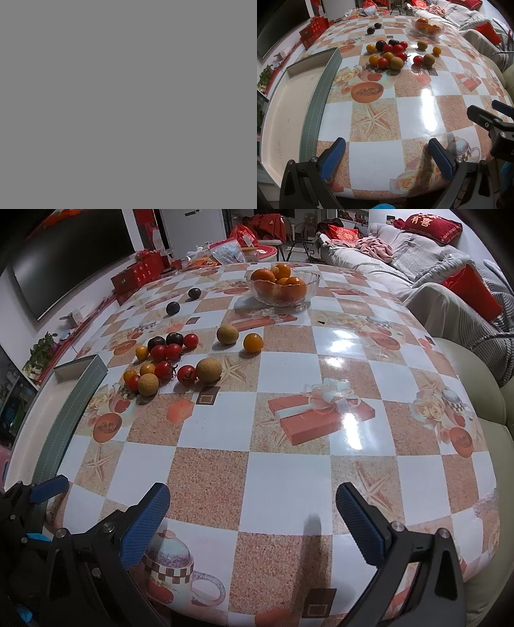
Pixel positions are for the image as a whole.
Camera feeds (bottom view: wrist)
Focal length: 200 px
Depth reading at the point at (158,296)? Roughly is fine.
Approximately 40 centimeters
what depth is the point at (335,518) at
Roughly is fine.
Approximately 12 centimeters
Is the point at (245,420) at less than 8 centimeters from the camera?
No
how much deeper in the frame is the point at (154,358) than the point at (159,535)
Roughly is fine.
Approximately 10 centimeters
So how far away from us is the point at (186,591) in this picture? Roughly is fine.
Approximately 10 centimeters
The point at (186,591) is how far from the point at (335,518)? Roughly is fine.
Approximately 12 centimeters
